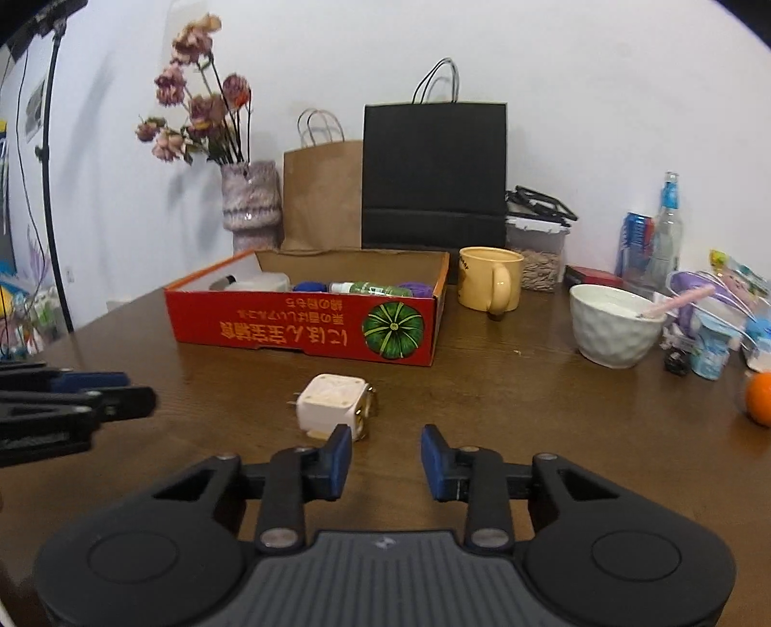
Question: To swap the places of the flower vase and the yellow mug, which way in the image must the flower vase move, left or right?
A) right B) left
Answer: A

Question: Someone named the side of the yellow mug that the adapter is on and got it wrong. Which side did they name, left or right?
A) left B) right
Answer: B

Question: If y grows downward from the top of the photo, does the yellow mug have a smaller y than the adapter?
A) yes B) no
Answer: A

Question: Which side edge, right or left, would the flower vase leave the frame through if it took the shortest horizontal path out?
A) left B) right
Answer: A

